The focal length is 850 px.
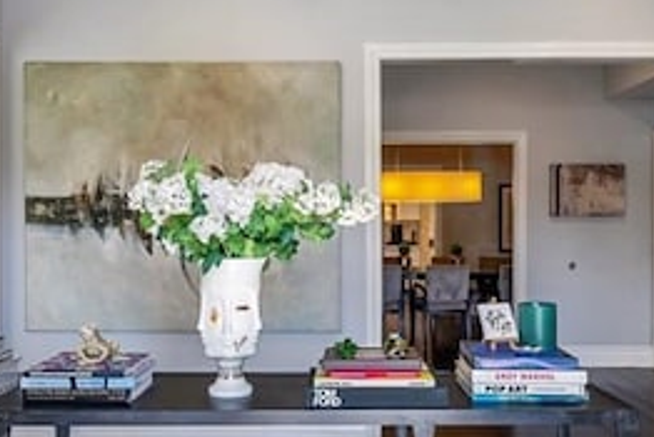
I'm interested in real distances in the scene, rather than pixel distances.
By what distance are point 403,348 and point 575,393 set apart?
1.63ft

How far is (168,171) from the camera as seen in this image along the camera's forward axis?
222cm

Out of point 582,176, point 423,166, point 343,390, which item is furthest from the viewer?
point 423,166

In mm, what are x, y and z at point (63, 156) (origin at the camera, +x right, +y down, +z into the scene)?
(-1476, -341, 4835)

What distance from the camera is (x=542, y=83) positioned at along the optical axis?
26.1ft

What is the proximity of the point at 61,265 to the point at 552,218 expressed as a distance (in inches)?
187

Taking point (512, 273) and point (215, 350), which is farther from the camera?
point (512, 273)

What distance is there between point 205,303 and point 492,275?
23.0ft

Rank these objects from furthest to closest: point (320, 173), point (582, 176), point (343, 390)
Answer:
point (582, 176), point (320, 173), point (343, 390)

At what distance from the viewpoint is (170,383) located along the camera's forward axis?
246cm

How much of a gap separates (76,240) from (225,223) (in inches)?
115

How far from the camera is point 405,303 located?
9396 mm

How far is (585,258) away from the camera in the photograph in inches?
310

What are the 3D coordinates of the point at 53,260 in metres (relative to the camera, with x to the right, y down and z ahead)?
(-1.54, 0.25, 4.82)

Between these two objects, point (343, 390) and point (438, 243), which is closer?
point (343, 390)

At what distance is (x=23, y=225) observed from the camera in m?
4.84

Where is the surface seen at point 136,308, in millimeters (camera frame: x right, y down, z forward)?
(-1081, 516, 4817)

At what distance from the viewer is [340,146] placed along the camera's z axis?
4.81 meters

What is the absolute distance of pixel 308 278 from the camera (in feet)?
15.7

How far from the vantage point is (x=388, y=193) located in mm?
8604

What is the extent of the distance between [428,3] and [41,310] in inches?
109

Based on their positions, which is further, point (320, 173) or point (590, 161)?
point (590, 161)

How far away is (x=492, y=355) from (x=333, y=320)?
2667mm
